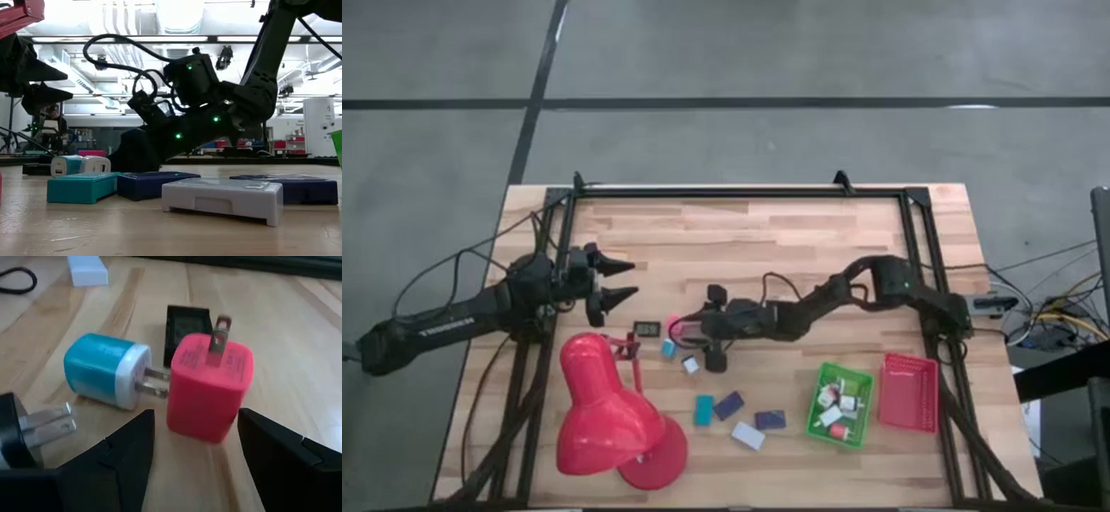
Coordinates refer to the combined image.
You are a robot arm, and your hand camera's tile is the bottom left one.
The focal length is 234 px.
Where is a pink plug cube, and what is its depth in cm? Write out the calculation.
Pixel: (210, 388)
Opposite edges: (170, 377), (243, 398)
Apparent size = sqrt((243 - 170)^2 + (398 - 377)^2) = 76 px
True size: about 3.0 cm
Distance from the camera = focal length * true size / apparent size = 234 * 3.0 / 76 = 9.2 cm
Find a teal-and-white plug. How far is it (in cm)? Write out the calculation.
Pixel: (107, 369)
Opposite edges: (108, 404), (125, 340)
Apparent size = sqrt((125 - 108)^2 + (404 - 340)^2) = 66 px
True size: about 3.2 cm
Distance from the camera = focal length * true size / apparent size = 234 * 3.2 / 66 = 11.3 cm
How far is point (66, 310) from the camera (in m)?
0.19
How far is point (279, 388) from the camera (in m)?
0.15
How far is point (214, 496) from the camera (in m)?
0.10
